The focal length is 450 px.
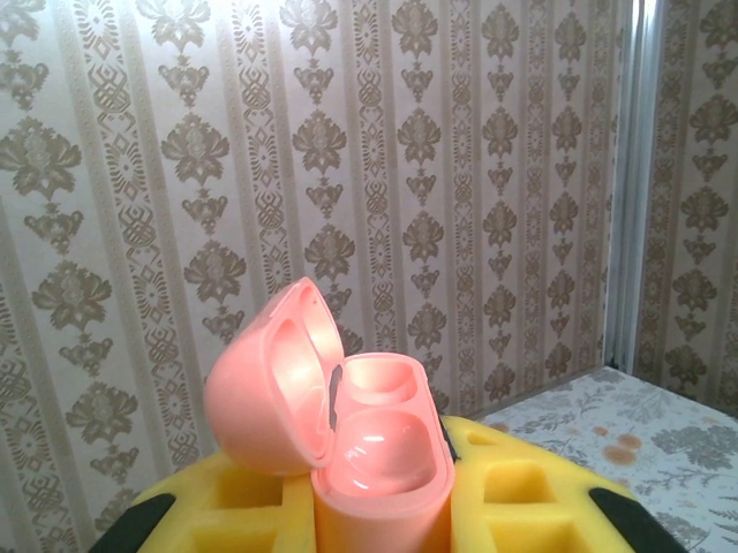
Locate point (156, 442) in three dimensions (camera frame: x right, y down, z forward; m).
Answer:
(-0.254, 0.194, 0.521)

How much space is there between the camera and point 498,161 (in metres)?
0.667

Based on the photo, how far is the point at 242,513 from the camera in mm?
60

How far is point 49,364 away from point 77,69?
0.963 feet

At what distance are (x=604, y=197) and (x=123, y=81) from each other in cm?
74.8

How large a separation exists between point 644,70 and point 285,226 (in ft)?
2.118

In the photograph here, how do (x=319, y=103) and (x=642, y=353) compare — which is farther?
(x=642, y=353)

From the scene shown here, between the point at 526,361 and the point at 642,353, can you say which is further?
the point at 642,353

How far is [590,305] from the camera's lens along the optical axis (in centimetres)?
83.4

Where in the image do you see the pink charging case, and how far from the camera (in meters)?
(346, 438), 0.076 meters

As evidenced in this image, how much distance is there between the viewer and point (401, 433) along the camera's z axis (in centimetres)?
7.8

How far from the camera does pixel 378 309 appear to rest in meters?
0.624

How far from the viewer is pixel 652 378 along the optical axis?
0.836 m

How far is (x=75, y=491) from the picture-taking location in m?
0.492

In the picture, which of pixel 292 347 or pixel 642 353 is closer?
pixel 292 347

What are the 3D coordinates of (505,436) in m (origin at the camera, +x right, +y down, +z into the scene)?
(0.023, 0.028, 0.078)

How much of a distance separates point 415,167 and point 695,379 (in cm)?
61.5

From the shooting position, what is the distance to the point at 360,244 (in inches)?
23.27
